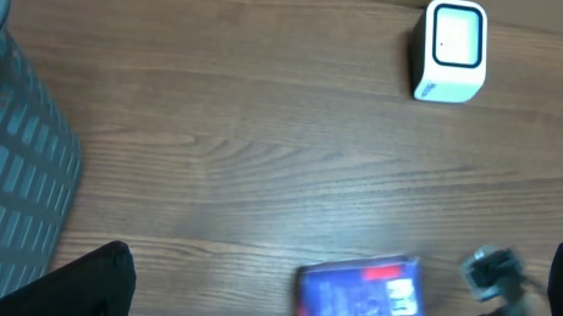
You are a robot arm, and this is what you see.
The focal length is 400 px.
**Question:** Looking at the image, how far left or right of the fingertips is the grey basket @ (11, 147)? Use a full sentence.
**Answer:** The sideways correction needed to align the end effector with the grey basket @ (11, 147) is 23.6 centimeters left.

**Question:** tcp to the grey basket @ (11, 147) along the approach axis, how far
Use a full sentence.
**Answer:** In the gripper's forward direction, the gap from the tips to the grey basket @ (11, 147) measures 17.8 centimeters.

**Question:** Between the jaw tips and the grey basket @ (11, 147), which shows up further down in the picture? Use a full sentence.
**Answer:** In the picture, the jaw tips appear further down.

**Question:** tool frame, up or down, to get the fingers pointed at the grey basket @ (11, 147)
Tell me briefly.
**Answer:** It's down.

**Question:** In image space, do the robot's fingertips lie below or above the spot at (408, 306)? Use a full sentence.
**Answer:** In the photo, the robot's fingertips are above the spot at (408, 306).

